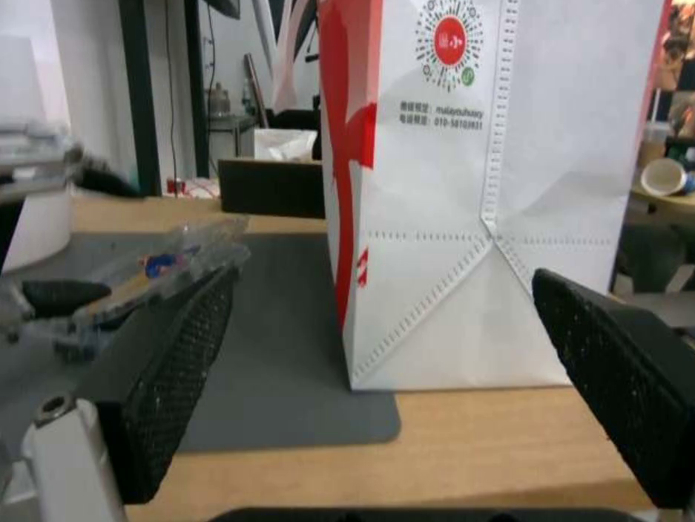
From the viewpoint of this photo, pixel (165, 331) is 3.3 inches away.
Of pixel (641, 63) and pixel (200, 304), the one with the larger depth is pixel (641, 63).
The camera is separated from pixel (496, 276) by 10.1 inches.
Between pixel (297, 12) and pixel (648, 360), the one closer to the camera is pixel (648, 360).
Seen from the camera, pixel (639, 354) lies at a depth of 3.0 inches.
